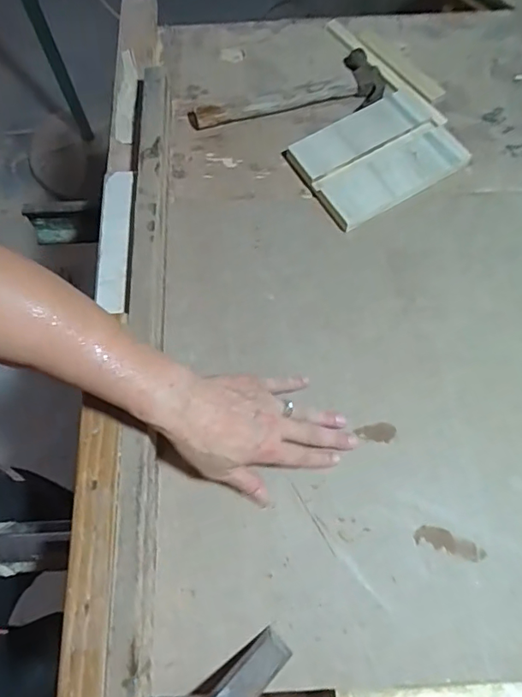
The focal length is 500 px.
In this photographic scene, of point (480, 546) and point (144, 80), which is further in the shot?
point (144, 80)

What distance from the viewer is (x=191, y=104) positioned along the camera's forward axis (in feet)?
2.337

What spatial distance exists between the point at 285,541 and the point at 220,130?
539 mm

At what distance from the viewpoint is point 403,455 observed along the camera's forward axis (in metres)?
0.513

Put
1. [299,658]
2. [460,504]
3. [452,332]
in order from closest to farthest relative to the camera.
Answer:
1. [299,658]
2. [460,504]
3. [452,332]

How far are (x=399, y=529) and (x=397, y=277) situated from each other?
0.285 metres

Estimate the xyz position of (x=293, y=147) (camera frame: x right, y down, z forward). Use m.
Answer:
(0.042, -0.265, 0.661)

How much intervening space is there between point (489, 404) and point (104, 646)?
1.420 ft

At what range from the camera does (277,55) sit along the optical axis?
0.749m

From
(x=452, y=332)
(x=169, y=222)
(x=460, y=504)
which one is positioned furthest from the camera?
(x=169, y=222)

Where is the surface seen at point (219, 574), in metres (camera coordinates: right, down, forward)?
(-0.040, 0.218, 0.472)

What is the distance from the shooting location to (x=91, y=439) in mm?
460

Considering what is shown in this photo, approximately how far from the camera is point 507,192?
65.1 centimetres

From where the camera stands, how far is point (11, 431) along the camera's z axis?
4.830 ft

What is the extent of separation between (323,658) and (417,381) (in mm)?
288

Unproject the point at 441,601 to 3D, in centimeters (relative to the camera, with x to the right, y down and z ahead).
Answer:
(17.0, 23.8, 46.0)

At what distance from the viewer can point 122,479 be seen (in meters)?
0.449

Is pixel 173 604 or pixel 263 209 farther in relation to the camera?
pixel 263 209

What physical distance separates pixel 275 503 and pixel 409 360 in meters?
0.214

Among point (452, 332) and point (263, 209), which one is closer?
point (452, 332)

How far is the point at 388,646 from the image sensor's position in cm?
44.9

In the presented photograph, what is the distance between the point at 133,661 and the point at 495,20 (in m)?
0.967

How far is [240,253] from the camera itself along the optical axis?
61.1 centimetres
